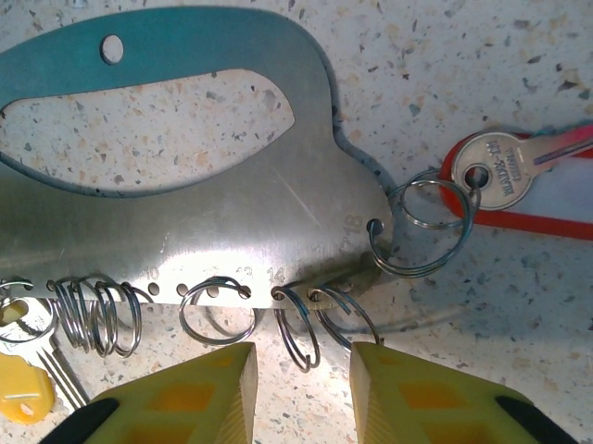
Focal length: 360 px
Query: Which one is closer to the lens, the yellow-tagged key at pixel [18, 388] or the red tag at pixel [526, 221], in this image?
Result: red tag
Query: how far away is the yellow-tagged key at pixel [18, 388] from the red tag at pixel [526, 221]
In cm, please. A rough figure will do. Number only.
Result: 18
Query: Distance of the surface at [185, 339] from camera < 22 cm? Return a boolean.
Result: true
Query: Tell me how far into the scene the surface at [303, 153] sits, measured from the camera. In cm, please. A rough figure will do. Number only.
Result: 10
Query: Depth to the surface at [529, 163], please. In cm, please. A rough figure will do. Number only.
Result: 8
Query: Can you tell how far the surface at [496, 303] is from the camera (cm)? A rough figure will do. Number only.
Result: 9
